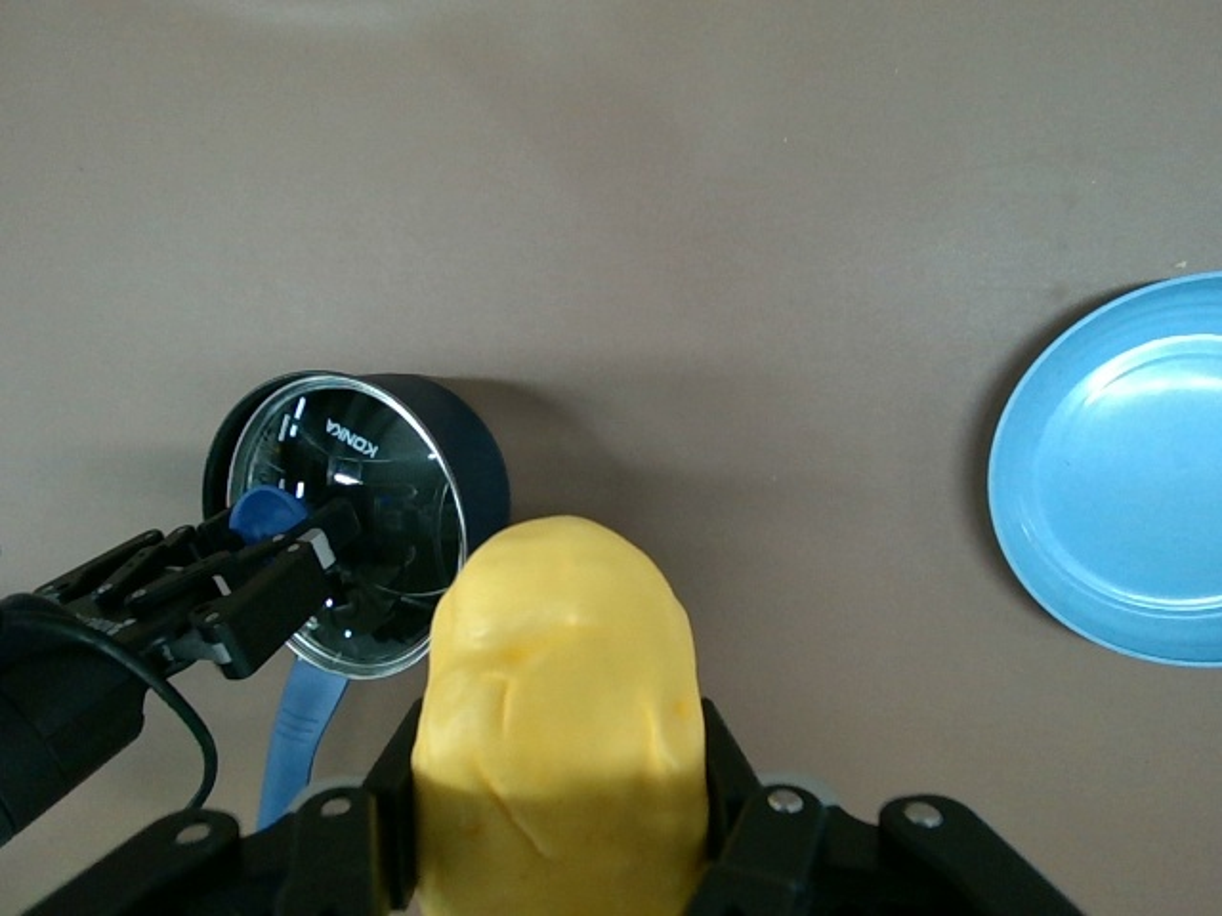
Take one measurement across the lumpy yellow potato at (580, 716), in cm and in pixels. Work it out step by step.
Actual span ≈ 4.8 cm
Edges: (422, 716), (701, 716)
Span in the image = 701 - 422 = 279 px
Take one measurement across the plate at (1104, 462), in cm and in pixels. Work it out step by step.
Actual span ≈ 17.5 cm
Edges: (1105, 308), (1105, 645)
Span in the image = 645 - 308 = 337 px
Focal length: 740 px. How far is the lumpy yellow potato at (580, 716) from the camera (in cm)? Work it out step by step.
Distance = focal length × actual span / span in the image = 740 × 4.8 / 279 = 12.7 cm
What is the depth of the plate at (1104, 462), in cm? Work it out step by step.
Distance = focal length × actual span / span in the image = 740 × 17.5 / 337 = 38.4 cm
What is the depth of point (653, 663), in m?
0.127
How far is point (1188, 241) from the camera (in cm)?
36.4
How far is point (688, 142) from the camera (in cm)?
41.4
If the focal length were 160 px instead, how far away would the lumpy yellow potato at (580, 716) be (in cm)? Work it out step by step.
Distance = focal length × actual span / span in the image = 160 × 4.8 / 279 = 2.8 cm
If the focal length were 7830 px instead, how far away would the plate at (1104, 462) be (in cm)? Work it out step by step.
Distance = focal length × actual span / span in the image = 7830 × 17.5 / 337 = 406.6 cm
